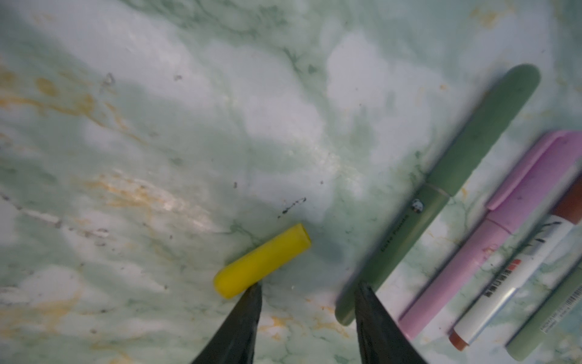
### Looking at the image, how far left or right of the fingertips is the pink capped pen at (504, 233) in centimetres? Roughly is fine. Count left as positive.
-10

### In the direction the gripper is pointing, how far off is the pink capped pen at (504, 233) in centimetres? Roughly is fine.
2

### up or down, gripper frame, gripper line to the yellow pen cap at (263, 261), how far
I need it in centimetres. Roughly is fine. Use signs: + is up.
2

### how far should the hand go to the side and up or down to be in front of the capped dark green pen at (441, 195)
I need it in centimetres. Roughly is fine. Positive means left and up.
(-6, 4)

### gripper to the yellow pen cap at (263, 261): go left or go right?
left

### Quick one: fingertip distance to the brown cap at (516, 277) in centimetres? Roughly is fine.
13

### Which vertical way does the arm shift, in its camera's picture, to aim straight at the pink capped pen at (504, 233)?
up

